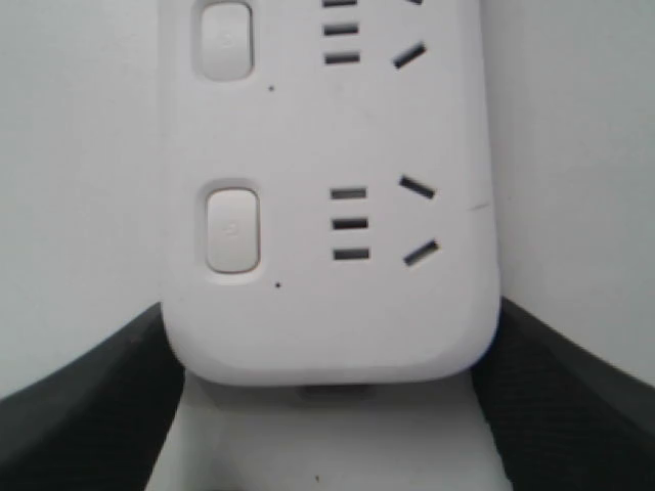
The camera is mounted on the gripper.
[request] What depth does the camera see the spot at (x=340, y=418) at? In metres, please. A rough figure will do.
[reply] 0.13 m
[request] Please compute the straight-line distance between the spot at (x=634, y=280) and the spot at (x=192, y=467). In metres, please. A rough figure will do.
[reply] 0.11 m
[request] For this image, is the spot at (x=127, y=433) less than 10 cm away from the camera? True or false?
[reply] True
